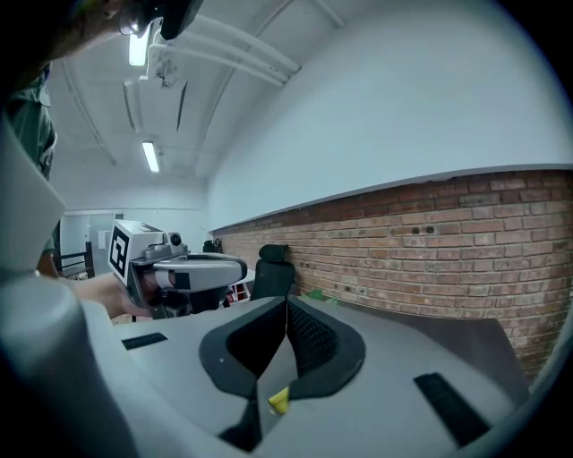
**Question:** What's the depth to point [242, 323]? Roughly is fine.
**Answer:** 6 centimetres

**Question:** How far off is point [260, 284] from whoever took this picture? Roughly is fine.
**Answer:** 118 centimetres

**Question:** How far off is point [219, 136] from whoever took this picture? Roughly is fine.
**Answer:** 204 centimetres

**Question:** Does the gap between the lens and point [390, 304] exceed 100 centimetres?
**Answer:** nope

